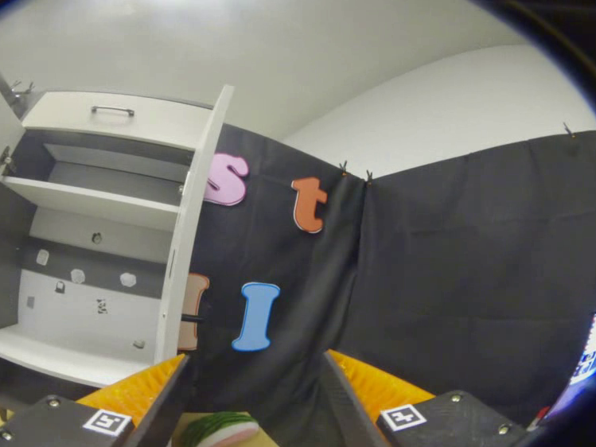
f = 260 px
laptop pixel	can't see any laptop
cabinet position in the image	[92, 277]
